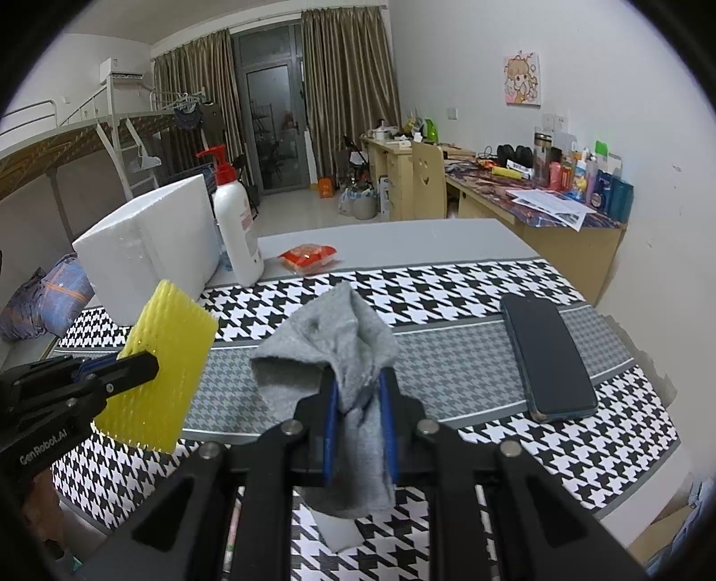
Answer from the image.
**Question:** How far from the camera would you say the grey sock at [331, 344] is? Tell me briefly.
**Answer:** Maybe 116 millimetres.

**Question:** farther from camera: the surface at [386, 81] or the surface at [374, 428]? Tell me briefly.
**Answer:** The surface at [386, 81] is farther.

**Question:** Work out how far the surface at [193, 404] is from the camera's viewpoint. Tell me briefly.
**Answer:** 217 millimetres or so.

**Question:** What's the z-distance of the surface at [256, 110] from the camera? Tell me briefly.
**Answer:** Roughly 2900 millimetres from the viewpoint.

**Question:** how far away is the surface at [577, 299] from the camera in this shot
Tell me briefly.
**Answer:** Somewhere near 295 millimetres.

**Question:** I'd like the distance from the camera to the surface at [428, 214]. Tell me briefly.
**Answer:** It's about 1136 millimetres away.

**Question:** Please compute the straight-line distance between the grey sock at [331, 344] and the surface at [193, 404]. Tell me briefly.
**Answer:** Somewhere around 196 millimetres.

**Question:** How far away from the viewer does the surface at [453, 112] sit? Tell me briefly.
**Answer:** I'd say 1664 millimetres.

